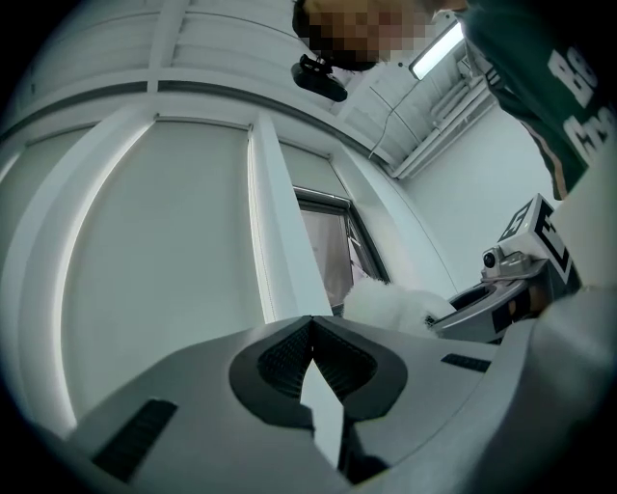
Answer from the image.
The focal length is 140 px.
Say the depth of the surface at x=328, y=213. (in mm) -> around 1101mm
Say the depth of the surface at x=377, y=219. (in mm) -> around 964mm
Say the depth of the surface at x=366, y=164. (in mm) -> around 1326mm
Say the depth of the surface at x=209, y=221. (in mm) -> around 467mm
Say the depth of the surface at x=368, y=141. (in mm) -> around 1363mm
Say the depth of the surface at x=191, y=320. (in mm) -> around 311mm
